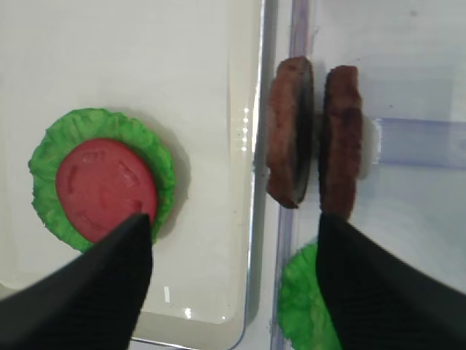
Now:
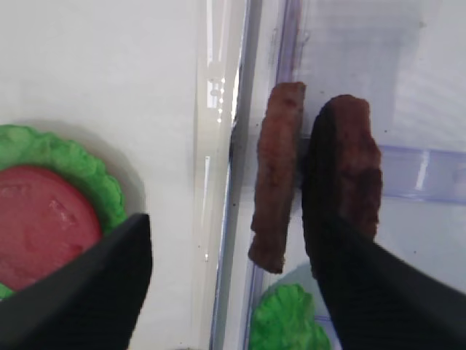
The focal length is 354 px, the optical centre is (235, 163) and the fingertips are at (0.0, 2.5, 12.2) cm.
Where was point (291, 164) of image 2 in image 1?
[292, 110]
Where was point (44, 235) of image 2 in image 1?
[114, 193]
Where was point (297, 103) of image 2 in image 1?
[297, 67]
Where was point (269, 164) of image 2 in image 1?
[275, 110]
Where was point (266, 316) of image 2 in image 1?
[294, 275]
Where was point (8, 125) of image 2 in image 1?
[89, 108]
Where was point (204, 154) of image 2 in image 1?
[237, 131]
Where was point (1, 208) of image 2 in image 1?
[82, 172]
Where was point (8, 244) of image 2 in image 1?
[86, 202]
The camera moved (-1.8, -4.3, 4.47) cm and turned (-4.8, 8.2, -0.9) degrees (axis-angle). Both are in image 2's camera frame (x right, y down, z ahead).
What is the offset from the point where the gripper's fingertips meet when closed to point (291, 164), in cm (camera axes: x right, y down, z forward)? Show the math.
Match in image 1: (292, 110)
Lens distortion: small
With the camera's turn undone = (292, 110) rotated by (4.8, -8.2, 0.9) degrees = (242, 81)
Parallax in y = 81 − 164 = -83 px
Pixels from centre = 81 − 163 = -82 px
Depth = (focal length × move down − pixels from centre × move ahead) ÷ parallax = (354 × (-4.3) − (-82) × 4.47) ÷ (-83) = (-1522.2 − (-366.54)) ÷ (-83) = -1155.66 ÷ (-83) = 13.9 cm
Right of the camera = (x − centre x) × depth ÷ focal length = (291 − 235) × 13.9 ÷ 354 = 2.2 cm
Down from the camera = (y − centre y) × depth ÷ focal length = (164 − 163) × 13.9 ÷ 354 = 0.0 cm
Offset = (right, down, depth) − fingertips = (2.2, 0.0, 13.9) − (0.0, 2.5, 12.2) = (2.2, -2.5, 1.7) cm
Between the fingers? no
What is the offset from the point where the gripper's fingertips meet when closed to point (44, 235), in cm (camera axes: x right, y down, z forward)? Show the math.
Match in image 1: (114, 193)
Lens distortion: small
With the camera's turn undone = (114, 193) rotated by (4.8, -8.2, 0.9) degrees = (54, 162)
Parallax in y = 162 − 235 = -73 px
Pixels from centre = 162 − 163 = -1 px
Depth = (focal length × move down − pixels from centre × move ahead) ÷ parallax = (354 × (-4.3) − (-1) × 4.47) ÷ (-73) = (-1522.2 − (-4.47)) ÷ (-73) = -1517.73 ÷ (-73) = 20.8 cm
Right of the camera ≈ -11.0 cm
Down from the camera ≈ 4.1 cm
Offset = (right, down, depth) − fingertips = (-11.0, 4.1, 20.8) − (0.0, 2.5, 12.2) = (-11.0, 1.6, 8.6) cm
Between the fingers? no
